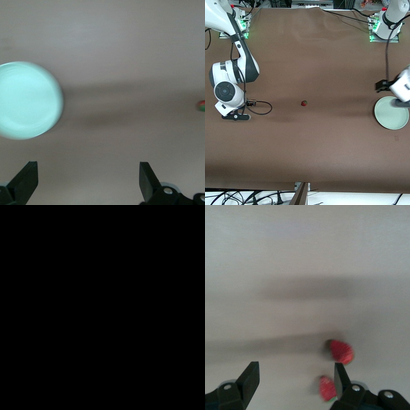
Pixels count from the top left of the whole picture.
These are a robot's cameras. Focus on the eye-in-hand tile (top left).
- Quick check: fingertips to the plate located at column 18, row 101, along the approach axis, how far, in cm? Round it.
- 29 centimeters more.
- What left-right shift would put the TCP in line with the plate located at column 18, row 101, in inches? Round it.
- Just about 8 inches to the left.
